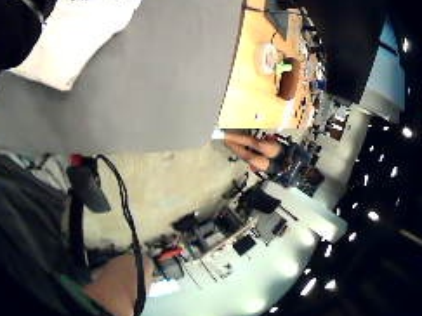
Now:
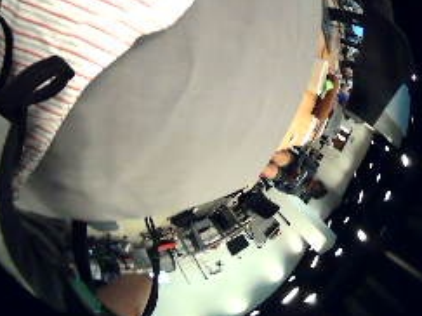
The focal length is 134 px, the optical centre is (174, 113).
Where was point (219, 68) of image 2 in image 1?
[135, 55]
